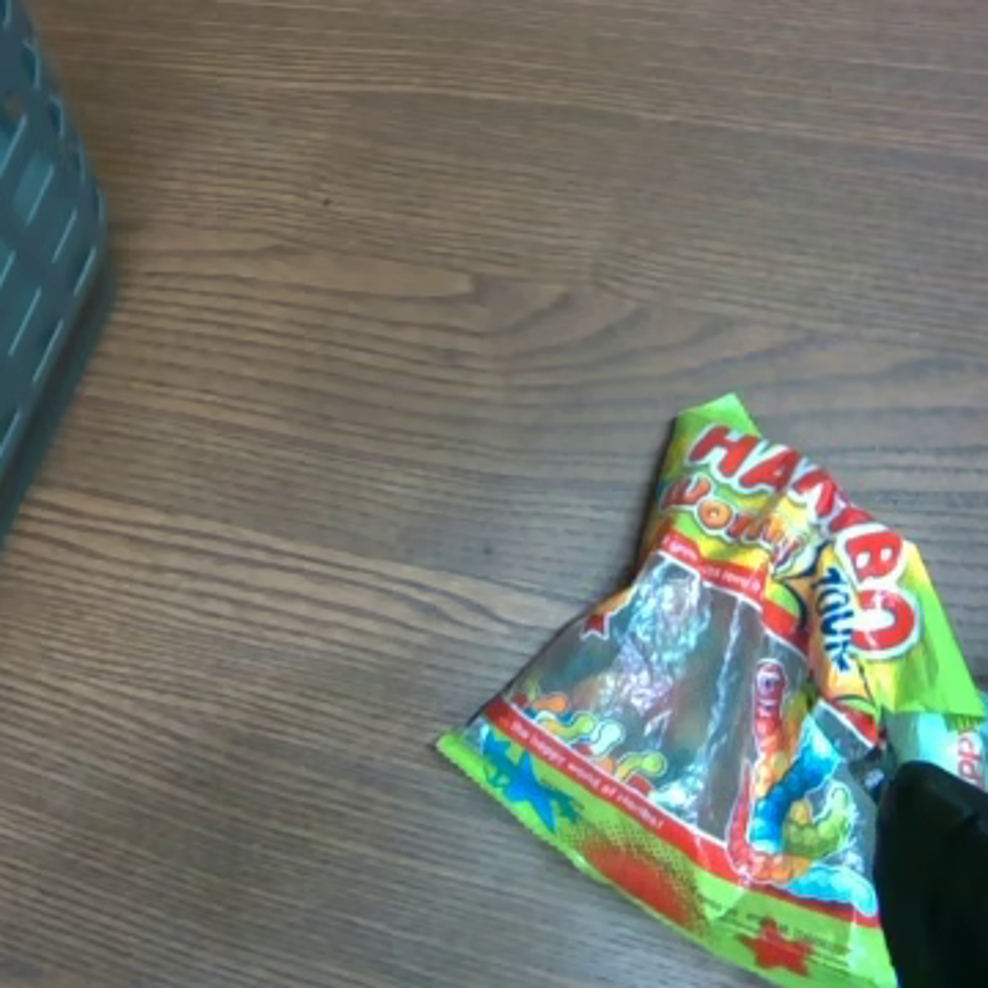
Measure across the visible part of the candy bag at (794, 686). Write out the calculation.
True span ~ 13.5 cm
Opposite edges: (637, 899), (904, 540)
Span in the image = sqrt((904 - 637)**2 + (899 - 540)**2) = 447 px
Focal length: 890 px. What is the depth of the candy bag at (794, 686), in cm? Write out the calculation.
Distance from the camera = focal length * true span / span in the image = 890 * 13.5 / 447 = 26.9 cm
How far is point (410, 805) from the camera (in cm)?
30.2
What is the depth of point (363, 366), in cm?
35.4
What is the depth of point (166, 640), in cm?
32.8
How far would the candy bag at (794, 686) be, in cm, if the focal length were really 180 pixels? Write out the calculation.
Distance from the camera = focal length * true span / span in the image = 180 * 13.5 / 447 = 5.4 cm
